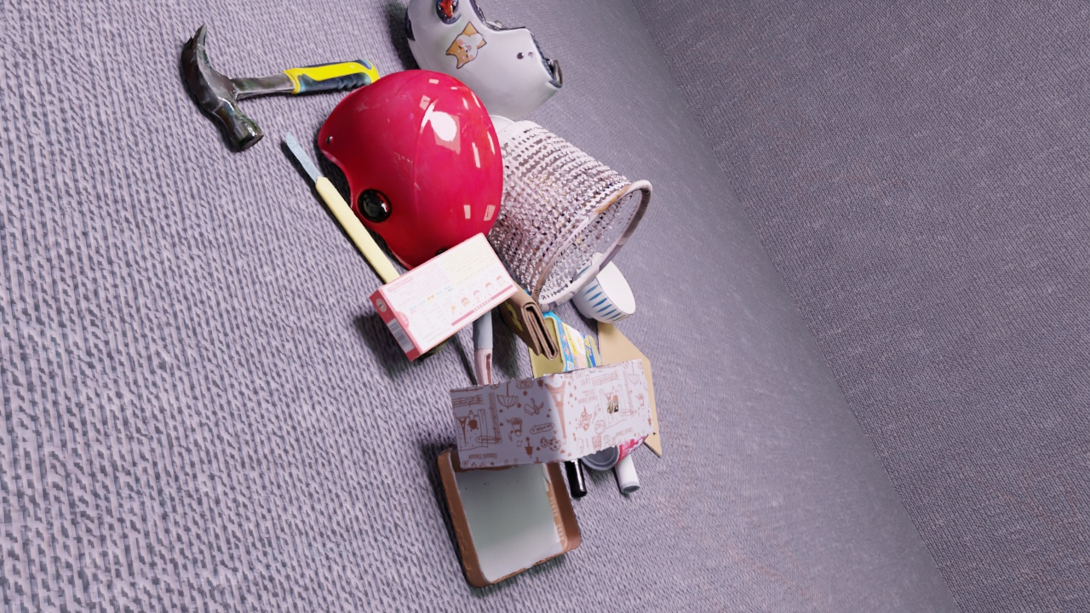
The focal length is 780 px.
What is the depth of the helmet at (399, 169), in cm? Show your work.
Opposite edges: (380, 78), (461, 243)
True size across the view: about 21.0 cm
Size in pixels = sqrt((461 - 380)^2 + (243 - 78)^2) = 184 px
Depth = focal length * true size / size in pixels = 780 * 21.0 / 184 = 89.0 cm
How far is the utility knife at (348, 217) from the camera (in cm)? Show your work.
Opposite edges: (284, 136), (393, 280)
True size across the view: about 19.2 cm
Size in pixels = sqrt((393 - 284)^2 + (280 - 136)^2) = 181 px
Depth = focal length * true size / size in pixels = 780 * 19.2 / 181 = 82.7 cm
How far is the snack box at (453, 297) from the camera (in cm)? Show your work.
Opposite edges: (389, 329), (498, 257)
True size across the view: about 13.5 cm
Size in pixels = sqrt((498 - 389)^2 + (329 - 257)^2) = 131 px
Depth = focal length * true size / size in pixels = 780 * 13.5 / 131 = 80.4 cm
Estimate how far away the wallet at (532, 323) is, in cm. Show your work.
Opposite edges: (507, 298), (558, 354)
True size across the view: about 9.2 cm
Size in pixels = sqrt((558 - 507)^2 + (354 - 298)^2) = 76 px
Depth = focal length * true size / size in pixels = 780 * 9.2 / 76 = 94.4 cm
